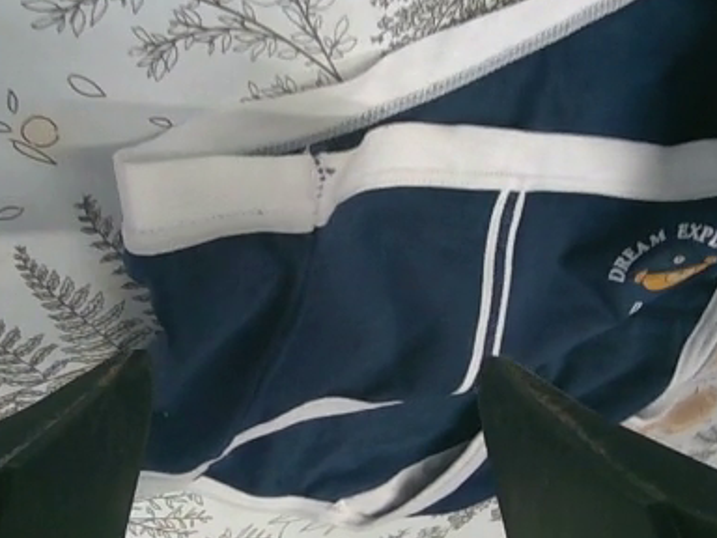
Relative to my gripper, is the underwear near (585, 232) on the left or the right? Confirmed: right.
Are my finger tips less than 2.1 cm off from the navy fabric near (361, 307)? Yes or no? No
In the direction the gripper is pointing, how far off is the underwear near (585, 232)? I'd say 2.9 in.
